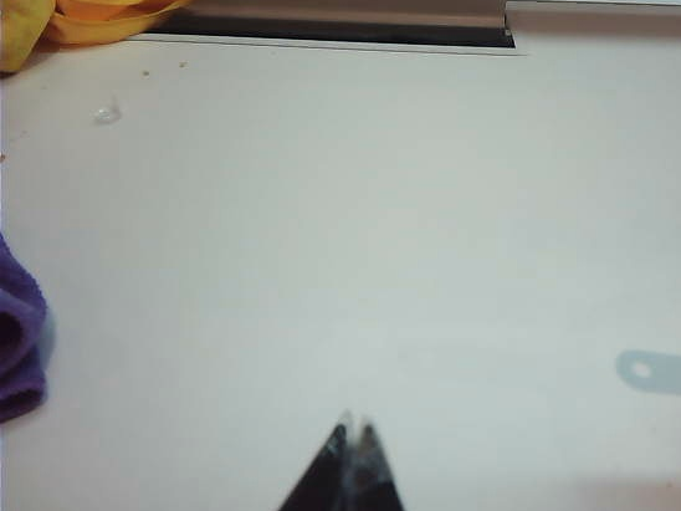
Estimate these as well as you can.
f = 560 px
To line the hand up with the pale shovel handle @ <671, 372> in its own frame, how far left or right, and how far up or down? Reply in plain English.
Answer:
To line the gripper up with the pale shovel handle @ <671, 372> in its own frame, it should move 0.123 metres to the right and 0.098 metres down.
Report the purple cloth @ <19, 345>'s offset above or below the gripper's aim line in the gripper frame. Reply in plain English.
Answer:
For the arm to point straight at the purple cloth @ <19, 345>, its up/down shift in the end effector's frame is 0.074 metres down.
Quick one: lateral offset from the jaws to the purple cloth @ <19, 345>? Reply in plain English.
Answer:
In the left-right direction, the purple cloth @ <19, 345> is displaced from the claw by 0.147 metres to the left.
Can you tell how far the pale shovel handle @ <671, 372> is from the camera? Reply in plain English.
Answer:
The pale shovel handle @ <671, 372> has a depth from the camera of 0.247 metres.
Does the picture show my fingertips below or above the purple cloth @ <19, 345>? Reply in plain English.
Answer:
The fingertips appear below the purple cloth @ <19, 345> in the picture.
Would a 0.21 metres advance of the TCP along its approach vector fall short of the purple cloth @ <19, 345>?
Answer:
No.
